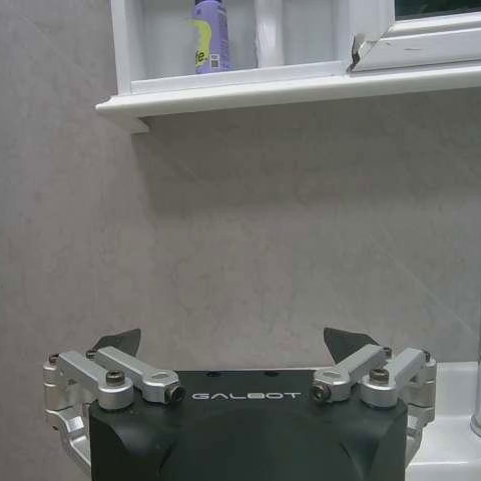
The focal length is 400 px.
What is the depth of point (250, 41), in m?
0.56
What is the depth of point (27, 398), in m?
0.65
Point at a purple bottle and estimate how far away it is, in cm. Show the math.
Pixel: (209, 14)
Endpoints: (198, 37), (227, 35)
Span in pixels = √((227 − 198)² + (37 − 35)²) = 29 px
Physical span ≈ 3.7 cm
Distance = focal length × physical span ÷ span in pixels = 400 × 3.7 ÷ 29 = 51.0 cm
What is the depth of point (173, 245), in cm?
59.6
